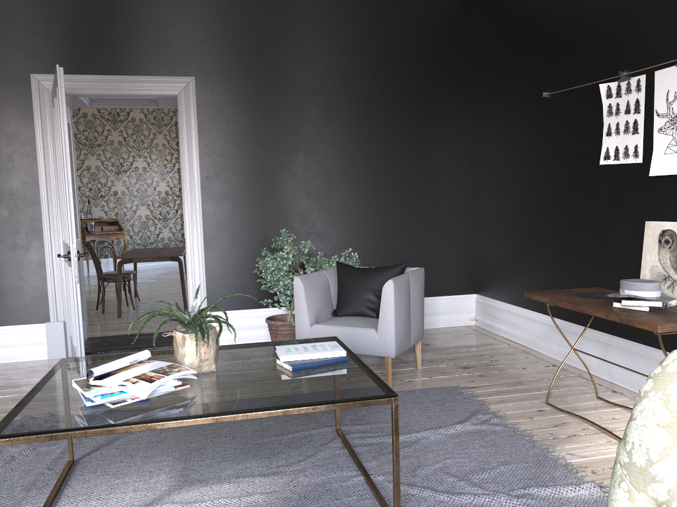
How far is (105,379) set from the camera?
2.21 metres

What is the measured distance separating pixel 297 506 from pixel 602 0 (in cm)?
384

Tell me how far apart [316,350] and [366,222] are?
3.25 meters

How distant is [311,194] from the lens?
18.9 ft

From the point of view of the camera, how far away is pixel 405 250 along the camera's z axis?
6021 millimetres

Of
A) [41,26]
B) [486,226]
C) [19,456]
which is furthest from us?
[486,226]

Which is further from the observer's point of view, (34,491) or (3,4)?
(3,4)

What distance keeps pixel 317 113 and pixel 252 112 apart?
2.07 ft

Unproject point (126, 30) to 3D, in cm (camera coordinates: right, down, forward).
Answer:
(-190, -210, 525)

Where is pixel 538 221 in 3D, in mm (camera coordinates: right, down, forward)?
(1707, -374, 5005)

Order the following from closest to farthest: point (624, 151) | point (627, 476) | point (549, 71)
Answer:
point (627, 476)
point (624, 151)
point (549, 71)

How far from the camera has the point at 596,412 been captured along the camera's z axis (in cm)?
357

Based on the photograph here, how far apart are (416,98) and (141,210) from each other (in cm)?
924

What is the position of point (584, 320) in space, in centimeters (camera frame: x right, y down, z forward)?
(187, 42, 446)

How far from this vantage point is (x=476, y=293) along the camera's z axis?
624cm

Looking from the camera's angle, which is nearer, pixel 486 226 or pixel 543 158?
pixel 543 158

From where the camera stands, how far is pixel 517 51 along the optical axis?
5.18 metres

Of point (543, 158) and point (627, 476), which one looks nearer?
point (627, 476)

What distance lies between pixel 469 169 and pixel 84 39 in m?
3.85

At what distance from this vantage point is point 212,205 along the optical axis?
5.56 m

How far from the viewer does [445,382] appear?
425 cm

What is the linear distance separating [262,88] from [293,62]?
0.39 metres

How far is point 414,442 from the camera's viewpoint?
125 inches
